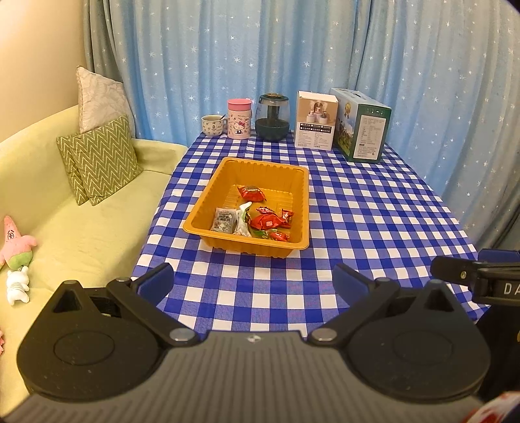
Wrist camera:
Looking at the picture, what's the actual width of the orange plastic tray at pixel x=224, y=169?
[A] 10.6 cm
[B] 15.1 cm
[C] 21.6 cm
[C]
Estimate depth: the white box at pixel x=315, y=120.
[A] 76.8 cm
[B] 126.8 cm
[A]
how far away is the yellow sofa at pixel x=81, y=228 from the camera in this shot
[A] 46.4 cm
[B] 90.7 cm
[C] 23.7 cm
[B]
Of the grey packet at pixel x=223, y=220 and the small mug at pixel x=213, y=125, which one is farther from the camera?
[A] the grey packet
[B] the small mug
[B]
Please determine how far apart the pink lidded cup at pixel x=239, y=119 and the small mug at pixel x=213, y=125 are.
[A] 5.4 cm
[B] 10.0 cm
[B]
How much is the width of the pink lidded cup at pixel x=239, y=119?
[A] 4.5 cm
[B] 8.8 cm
[B]
